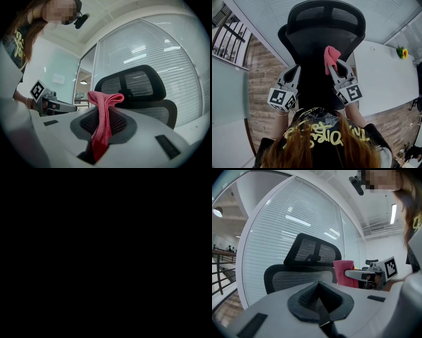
(1) Which is further into the scene, the pink cloth located at <340, 268> or pixel <274, 249>? Use a full sentence.
Solution: Of the pink cloth located at <340, 268> and pixel <274, 249>, the one farther from the camera is pixel <274, 249>.
(2) Does the camera see pixel <343, 205> from a shorter distance than pixel <336, 268>?
Solution: No
(3) What's the camera depth reading for pixel <361, 274>, in millimetres? Roughly is fine. Use a full sentence.
Solution: In camera coordinates, pixel <361, 274> has a depth of 136 mm.
(4) Which of pixel <344, 284> and pixel <352, 216> is at the front, depth-wise? Use a full sentence.
Solution: Between pixel <344, 284> and pixel <352, 216>, the one closer to the camera is pixel <344, 284>.
(5) Give an estimate of the distance between the pink cloth located at <340, 268> and pixel <338, 206>. Report lengths in millimetres. Roughly is fine. Use a full sentence.
Solution: The pink cloth located at <340, 268> and pixel <338, 206> sit about 1439 mm from each other.
(6) Depth estimate for pixel <338, 206>, please. Report lengths in millimetres. Roughly is fine. Use a full sentence.
Solution: From the viewpoint of this photo, pixel <338, 206> is 972 mm away.
